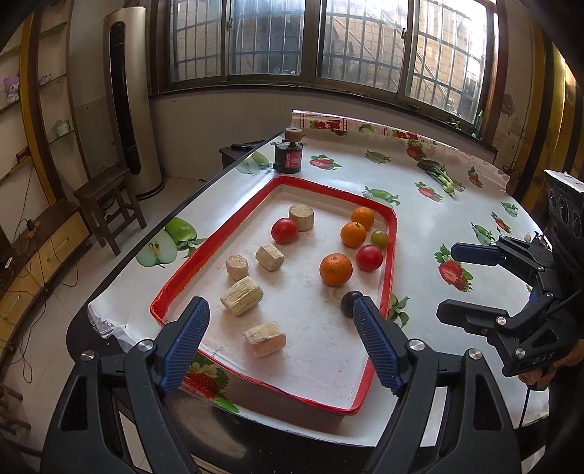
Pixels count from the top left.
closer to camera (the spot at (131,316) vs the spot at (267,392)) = spot at (267,392)
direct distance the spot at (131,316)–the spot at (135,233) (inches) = 59.3
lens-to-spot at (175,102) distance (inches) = 57.9
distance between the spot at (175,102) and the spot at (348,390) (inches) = 81.0
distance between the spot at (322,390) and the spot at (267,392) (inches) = 1.8
